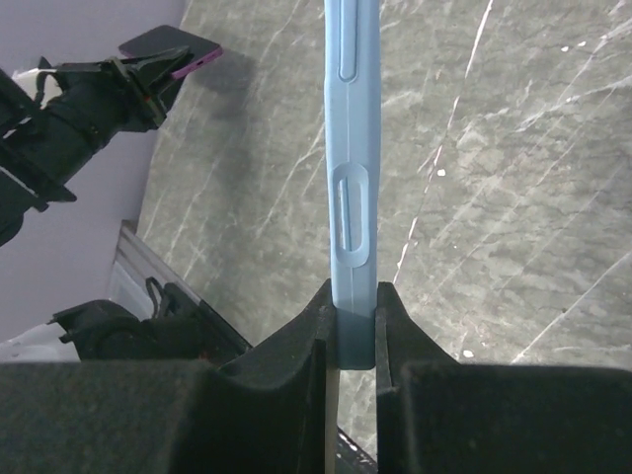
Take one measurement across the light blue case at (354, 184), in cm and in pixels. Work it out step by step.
Actual size ≈ 1.2 cm
Edge pixels: (328, 184), (378, 184)
Size in the image = 378 - 328 = 50 px
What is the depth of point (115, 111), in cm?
42.7
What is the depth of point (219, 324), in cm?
52.7
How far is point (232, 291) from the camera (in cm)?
52.1
